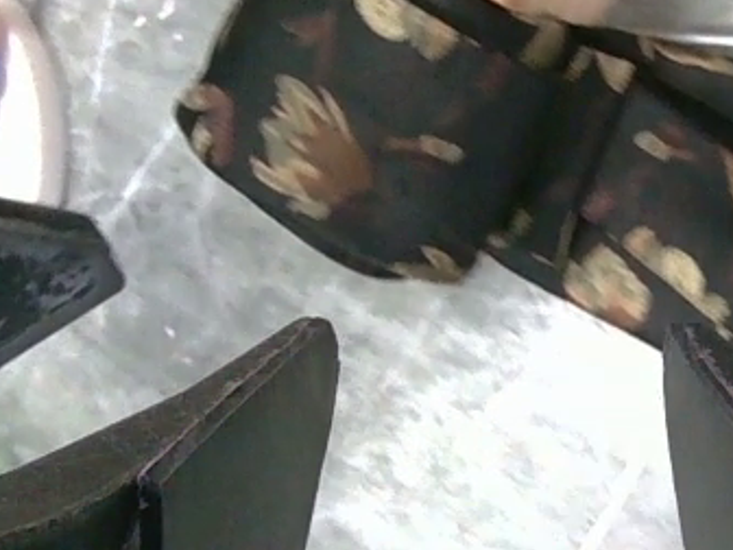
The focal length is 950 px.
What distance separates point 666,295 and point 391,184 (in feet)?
0.21

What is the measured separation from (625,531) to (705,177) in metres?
0.09

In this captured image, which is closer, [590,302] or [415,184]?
[415,184]

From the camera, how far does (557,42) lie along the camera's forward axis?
0.20 m

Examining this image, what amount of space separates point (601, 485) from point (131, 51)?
19.8 centimetres

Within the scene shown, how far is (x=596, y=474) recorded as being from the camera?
0.23 m

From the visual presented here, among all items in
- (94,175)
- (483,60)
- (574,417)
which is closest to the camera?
(483,60)

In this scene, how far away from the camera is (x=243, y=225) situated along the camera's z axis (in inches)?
11.59

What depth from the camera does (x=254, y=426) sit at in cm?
11.3

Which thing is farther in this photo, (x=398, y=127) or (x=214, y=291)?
(x=214, y=291)

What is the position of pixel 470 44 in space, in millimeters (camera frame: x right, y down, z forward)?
(21, -45, 184)

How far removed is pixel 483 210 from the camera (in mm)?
200

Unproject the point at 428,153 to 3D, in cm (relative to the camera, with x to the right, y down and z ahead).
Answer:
(1.3, -2.4, 19.1)

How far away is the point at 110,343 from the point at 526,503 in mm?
162

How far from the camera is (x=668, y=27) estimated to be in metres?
0.20

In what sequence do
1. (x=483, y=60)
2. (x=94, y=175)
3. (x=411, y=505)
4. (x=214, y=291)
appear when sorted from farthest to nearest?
(x=94, y=175) → (x=214, y=291) → (x=411, y=505) → (x=483, y=60)

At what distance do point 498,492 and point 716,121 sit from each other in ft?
0.37

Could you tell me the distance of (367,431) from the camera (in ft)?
0.91

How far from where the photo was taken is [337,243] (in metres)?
0.20

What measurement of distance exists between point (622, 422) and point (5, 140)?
23.2cm

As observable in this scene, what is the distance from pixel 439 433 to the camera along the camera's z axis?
26.0cm

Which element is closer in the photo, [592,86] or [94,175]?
[592,86]

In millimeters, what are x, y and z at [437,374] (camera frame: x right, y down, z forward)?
(20, 27, 258)
